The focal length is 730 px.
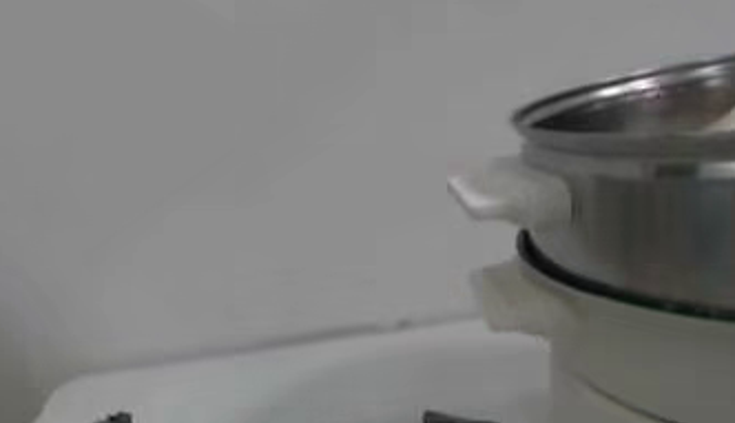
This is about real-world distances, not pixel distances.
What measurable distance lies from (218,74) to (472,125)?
23.8 centimetres

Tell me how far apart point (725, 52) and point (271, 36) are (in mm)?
395

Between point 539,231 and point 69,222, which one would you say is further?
point 69,222

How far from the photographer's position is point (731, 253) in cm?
29.7

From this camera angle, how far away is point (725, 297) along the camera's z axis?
304 millimetres

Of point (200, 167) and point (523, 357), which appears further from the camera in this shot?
point (200, 167)

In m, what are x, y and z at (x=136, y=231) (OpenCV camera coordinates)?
(-0.229, 0.019, 0.694)

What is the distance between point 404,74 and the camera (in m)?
0.681

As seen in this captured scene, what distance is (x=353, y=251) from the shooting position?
71.2 cm

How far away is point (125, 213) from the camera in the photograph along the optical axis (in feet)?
2.264

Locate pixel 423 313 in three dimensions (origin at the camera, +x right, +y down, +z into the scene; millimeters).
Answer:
(52, 100, 729)

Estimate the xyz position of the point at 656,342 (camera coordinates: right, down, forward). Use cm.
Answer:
(12.0, 5.6, 32.8)

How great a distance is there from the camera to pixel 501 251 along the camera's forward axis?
72.1 centimetres

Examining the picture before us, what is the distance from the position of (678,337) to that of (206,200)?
471 mm

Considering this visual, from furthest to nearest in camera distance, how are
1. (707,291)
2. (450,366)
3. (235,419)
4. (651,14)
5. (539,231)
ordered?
(651,14) → (450,366) → (235,419) → (539,231) → (707,291)

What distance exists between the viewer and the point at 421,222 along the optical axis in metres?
0.711

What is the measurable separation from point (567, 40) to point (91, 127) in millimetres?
440

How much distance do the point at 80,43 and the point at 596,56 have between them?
466mm

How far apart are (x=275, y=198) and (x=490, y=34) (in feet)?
0.792

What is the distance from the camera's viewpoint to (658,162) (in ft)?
1.000

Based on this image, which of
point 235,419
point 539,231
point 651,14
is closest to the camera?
point 539,231

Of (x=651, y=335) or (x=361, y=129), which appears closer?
(x=651, y=335)

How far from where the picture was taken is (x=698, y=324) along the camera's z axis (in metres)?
0.309
